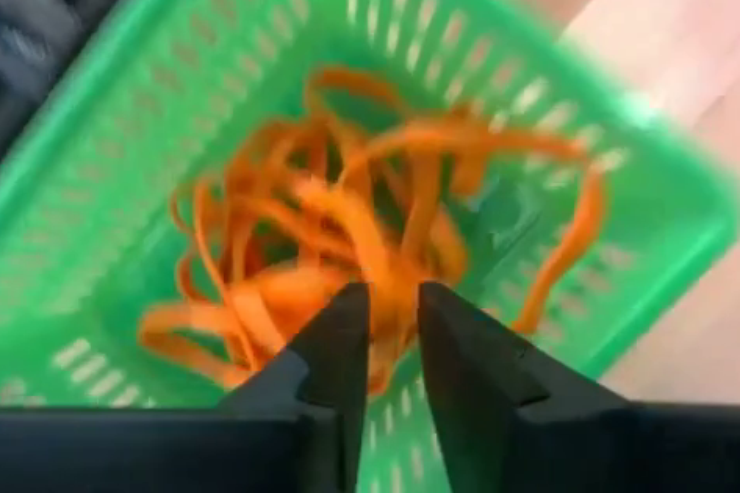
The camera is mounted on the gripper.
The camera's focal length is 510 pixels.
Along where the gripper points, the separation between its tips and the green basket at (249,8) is 0.040 m.
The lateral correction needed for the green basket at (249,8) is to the left.
